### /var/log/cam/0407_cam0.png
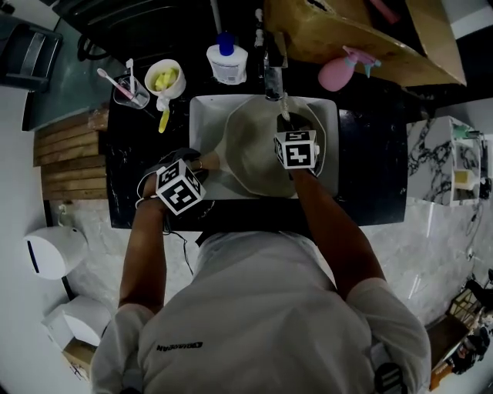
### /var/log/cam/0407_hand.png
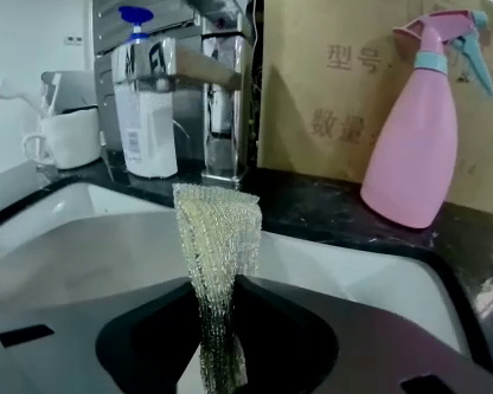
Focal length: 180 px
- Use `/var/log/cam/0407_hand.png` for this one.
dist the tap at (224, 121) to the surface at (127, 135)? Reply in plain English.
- The segment joining the tap at (224, 121) and the surface at (127, 135) has a length of 4.6 inches.
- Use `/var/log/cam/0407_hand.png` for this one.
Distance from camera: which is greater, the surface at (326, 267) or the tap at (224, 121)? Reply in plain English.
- Depth comparison of the surface at (326, 267) and the tap at (224, 121): the farther is the tap at (224, 121).
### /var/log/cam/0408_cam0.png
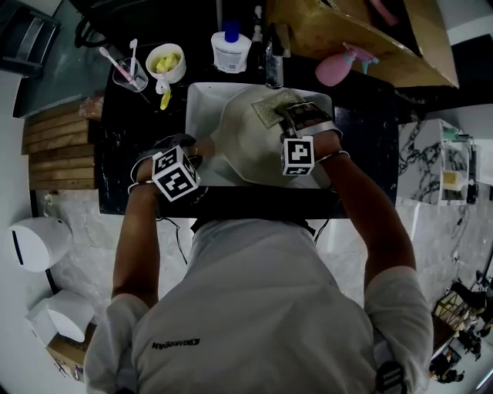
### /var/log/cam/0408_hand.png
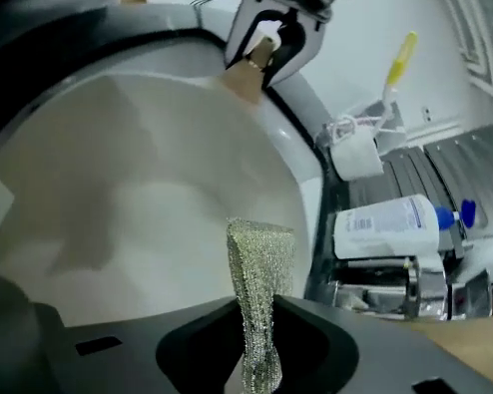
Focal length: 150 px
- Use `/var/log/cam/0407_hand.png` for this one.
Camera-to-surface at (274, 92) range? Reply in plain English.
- Judging by eye, the surface at (274, 92) is 7.5 inches from the camera.
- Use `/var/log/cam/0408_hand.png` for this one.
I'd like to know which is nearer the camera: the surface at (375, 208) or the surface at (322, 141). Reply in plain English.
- Of the two, the surface at (375, 208) and the surface at (322, 141), the one nearest the camera is the surface at (375, 208).
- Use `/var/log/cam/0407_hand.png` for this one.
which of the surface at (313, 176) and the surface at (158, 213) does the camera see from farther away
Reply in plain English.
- Of the pair the surface at (313, 176) and the surface at (158, 213), the one farther out is the surface at (313, 176).
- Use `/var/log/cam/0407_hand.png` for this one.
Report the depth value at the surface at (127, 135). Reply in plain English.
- The distance from the camera to the surface at (127, 135) is 6.9 inches.
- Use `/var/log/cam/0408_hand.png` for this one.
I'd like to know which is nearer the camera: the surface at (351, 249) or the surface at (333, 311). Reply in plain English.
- Of the surface at (351, 249) and the surface at (333, 311), the camera is closer to the surface at (333, 311).
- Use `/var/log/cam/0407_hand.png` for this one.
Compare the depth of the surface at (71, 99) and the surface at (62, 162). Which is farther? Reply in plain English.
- Of the surface at (71, 99) and the surface at (62, 162), the camera is farther from the surface at (71, 99).
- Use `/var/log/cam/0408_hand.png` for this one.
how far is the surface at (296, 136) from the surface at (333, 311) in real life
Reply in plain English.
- A string stretched from the surface at (333, 311) to the surface at (296, 136) would measure 9.9 inches.
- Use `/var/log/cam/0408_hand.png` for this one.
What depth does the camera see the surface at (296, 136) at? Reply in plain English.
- The surface at (296, 136) sits 9.6 inches from the camera.
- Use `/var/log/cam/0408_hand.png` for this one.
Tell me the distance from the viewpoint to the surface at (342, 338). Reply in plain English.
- The depth of the surface at (342, 338) is 1.4 inches.
